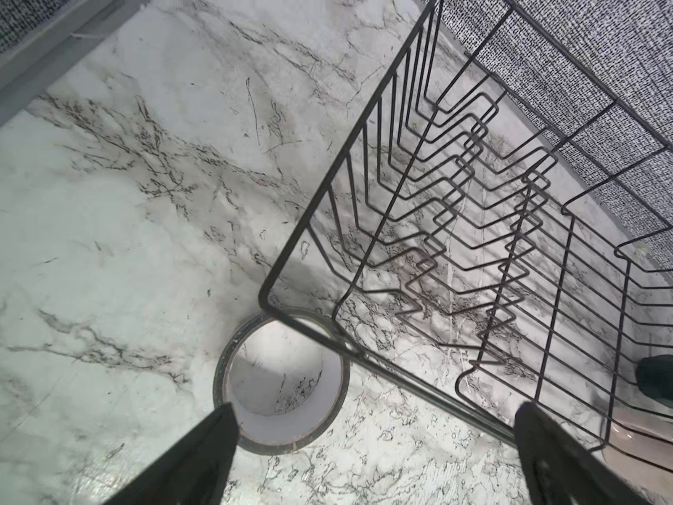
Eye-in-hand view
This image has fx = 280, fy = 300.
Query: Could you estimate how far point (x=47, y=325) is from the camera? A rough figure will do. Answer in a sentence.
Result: Seen from the camera, point (x=47, y=325) lies at a depth of 21 centimeters.
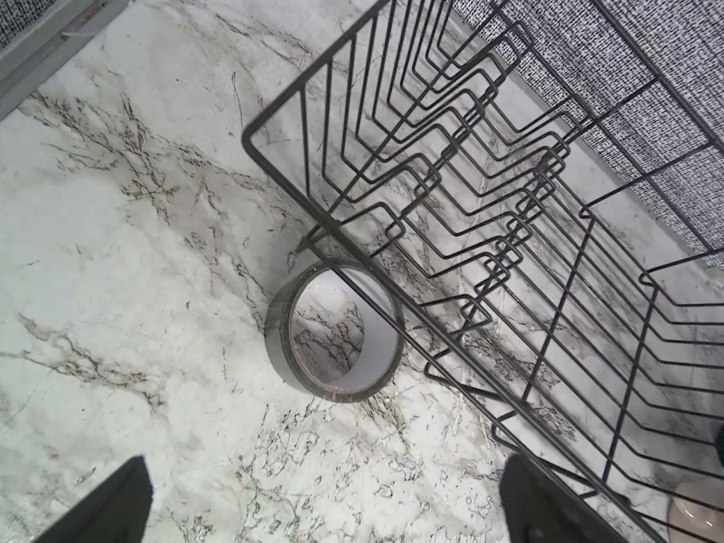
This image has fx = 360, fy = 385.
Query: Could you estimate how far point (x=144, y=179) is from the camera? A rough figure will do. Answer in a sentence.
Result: Seen from the camera, point (x=144, y=179) lies at a depth of 24 centimeters.
